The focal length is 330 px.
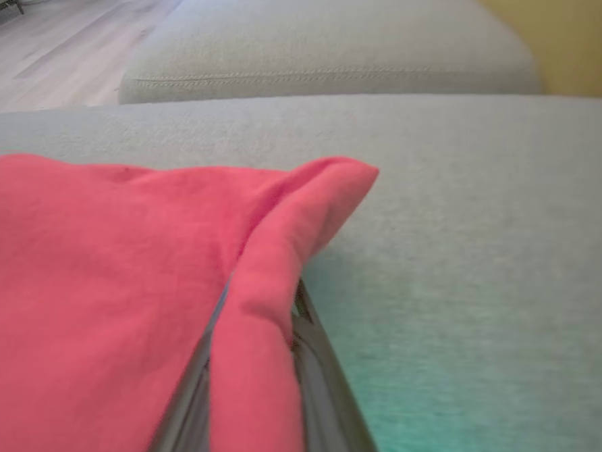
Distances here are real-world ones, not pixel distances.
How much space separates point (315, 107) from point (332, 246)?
0.148 m

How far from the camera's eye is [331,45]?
41.9 cm

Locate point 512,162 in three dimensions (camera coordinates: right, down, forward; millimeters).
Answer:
(115, -34, 197)

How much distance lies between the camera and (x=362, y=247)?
5.71 inches

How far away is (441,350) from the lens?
0.375 feet

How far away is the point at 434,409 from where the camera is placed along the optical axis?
0.101 meters

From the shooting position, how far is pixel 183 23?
1.567ft

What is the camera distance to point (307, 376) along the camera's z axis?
65 millimetres

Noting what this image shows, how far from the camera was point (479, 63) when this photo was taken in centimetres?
41.5

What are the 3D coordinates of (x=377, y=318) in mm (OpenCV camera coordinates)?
(27, 33, 121)

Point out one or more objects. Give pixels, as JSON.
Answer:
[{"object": "red garment", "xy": [31, 283]}]

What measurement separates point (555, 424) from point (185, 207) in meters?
0.138

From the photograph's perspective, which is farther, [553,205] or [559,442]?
[553,205]

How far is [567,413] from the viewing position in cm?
10.3

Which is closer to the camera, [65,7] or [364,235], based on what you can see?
[364,235]

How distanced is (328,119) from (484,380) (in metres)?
0.182

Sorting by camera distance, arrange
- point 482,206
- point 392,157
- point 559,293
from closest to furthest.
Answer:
point 559,293, point 482,206, point 392,157

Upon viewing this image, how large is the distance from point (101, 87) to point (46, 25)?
1254 millimetres
